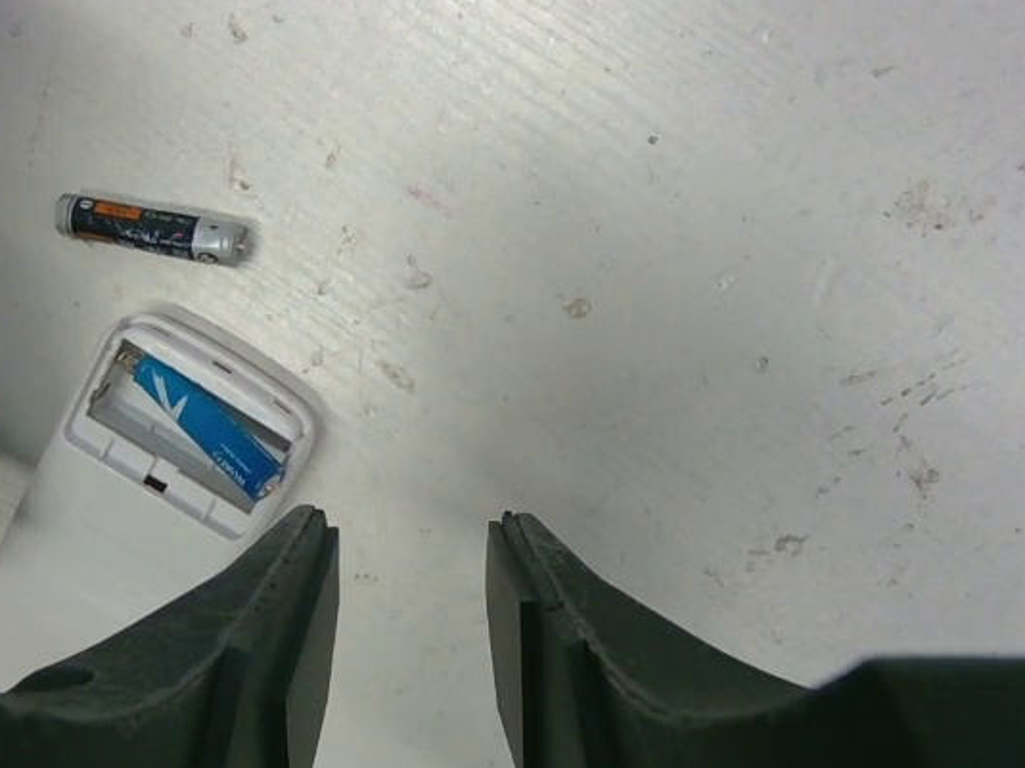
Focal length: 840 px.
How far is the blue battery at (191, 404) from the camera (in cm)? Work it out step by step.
Real size ~ 4.4 cm
Opposite edges: (143, 355), (271, 487)
Apparent size = sqrt((271 - 143)**2 + (487 - 355)**2) = 184 px
Distance = focal length * real size / apparent size = 840 * 4.4 / 184 = 20.1 cm
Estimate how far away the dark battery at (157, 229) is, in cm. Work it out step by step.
Real size ~ 4.4 cm
Opposite edges: (56, 213), (249, 245)
Apparent size = sqrt((249 - 56)**2 + (245 - 213)**2) = 196 px
Distance = focal length * real size / apparent size = 840 * 4.4 / 196 = 18.9 cm
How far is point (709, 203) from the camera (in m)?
0.179
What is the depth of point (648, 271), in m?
0.185
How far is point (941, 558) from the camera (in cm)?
19.8
